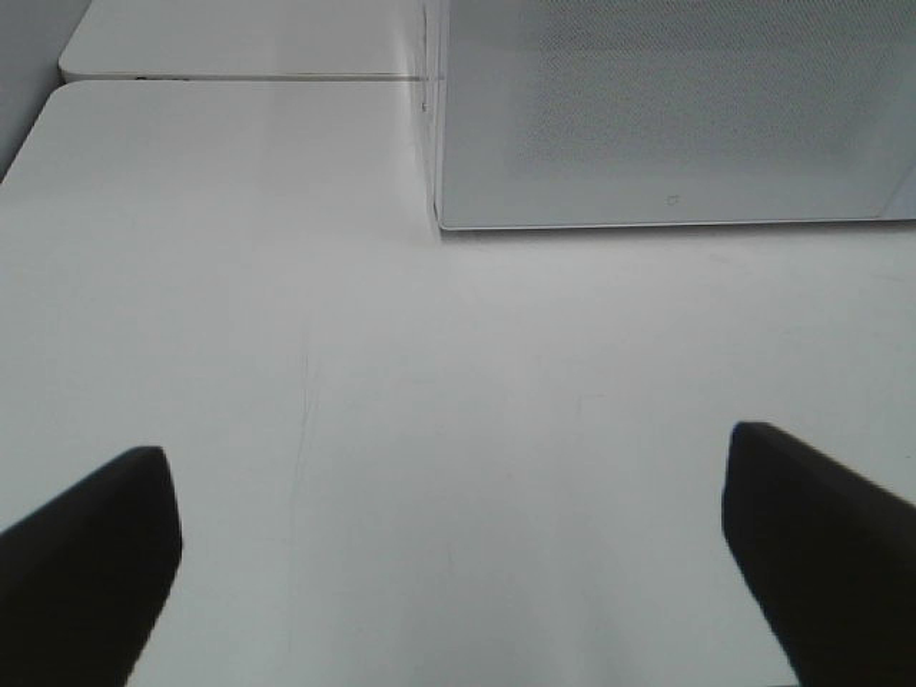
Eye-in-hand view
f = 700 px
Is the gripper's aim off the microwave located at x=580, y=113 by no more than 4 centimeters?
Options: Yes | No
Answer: No
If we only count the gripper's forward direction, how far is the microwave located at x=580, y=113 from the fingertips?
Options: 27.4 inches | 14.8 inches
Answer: 14.8 inches
